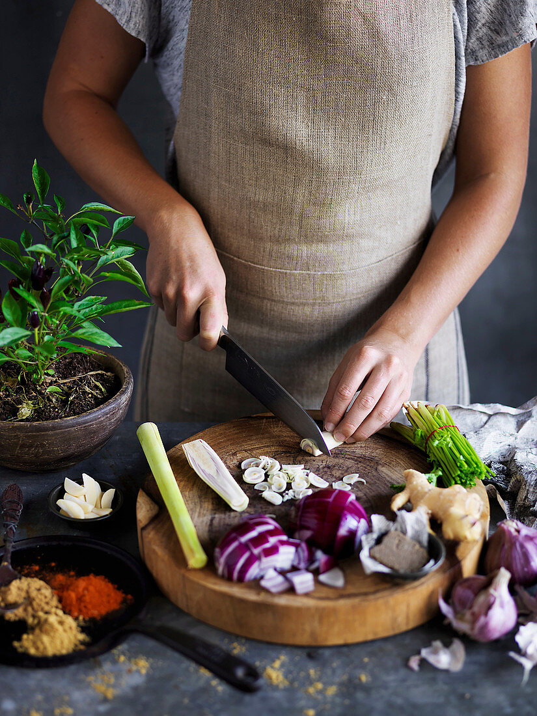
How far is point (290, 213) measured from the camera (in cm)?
122

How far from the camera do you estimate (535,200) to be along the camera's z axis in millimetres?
2039

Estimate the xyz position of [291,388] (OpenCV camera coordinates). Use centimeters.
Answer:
(5, 7, 142)

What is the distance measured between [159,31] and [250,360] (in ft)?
2.60

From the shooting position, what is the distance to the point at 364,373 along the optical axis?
3.50 feet

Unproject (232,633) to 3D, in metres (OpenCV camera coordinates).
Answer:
(-0.05, 0.36, 0.76)

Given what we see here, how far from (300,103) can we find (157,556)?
85 cm

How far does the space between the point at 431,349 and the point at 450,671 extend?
873 millimetres

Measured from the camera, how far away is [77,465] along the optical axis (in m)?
1.10

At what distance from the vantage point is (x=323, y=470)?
1.02 metres

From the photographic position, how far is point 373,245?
1.29m

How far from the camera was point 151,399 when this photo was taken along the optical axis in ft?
5.29

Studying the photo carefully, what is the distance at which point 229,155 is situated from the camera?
121 cm

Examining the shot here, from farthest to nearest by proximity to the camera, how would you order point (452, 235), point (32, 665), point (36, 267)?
point (452, 235) > point (36, 267) > point (32, 665)

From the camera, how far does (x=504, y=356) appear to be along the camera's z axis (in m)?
2.28

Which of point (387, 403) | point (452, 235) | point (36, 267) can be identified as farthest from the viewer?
point (452, 235)

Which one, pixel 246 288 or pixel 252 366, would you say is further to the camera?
pixel 246 288

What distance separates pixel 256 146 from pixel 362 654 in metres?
0.92

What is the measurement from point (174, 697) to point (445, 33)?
4.01 ft

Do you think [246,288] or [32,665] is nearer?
[32,665]

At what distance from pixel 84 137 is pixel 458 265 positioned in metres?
0.87

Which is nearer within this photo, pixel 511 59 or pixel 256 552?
pixel 256 552

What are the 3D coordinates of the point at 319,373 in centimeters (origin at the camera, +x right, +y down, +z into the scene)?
(12, 4, 140)
